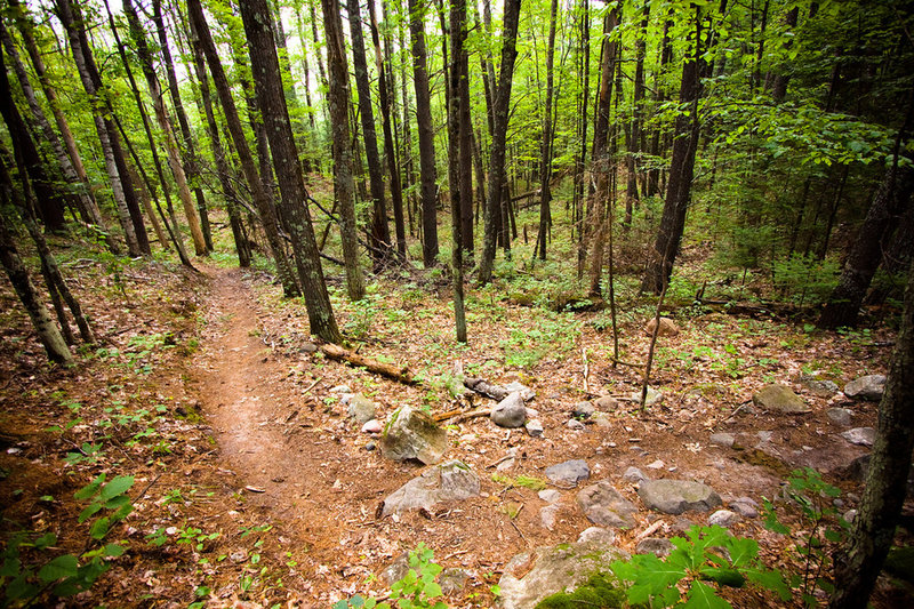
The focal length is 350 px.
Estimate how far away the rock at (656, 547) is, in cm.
316.4
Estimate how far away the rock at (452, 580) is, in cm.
301.4
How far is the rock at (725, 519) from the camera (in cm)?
344.5
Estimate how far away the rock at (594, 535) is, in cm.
338.9
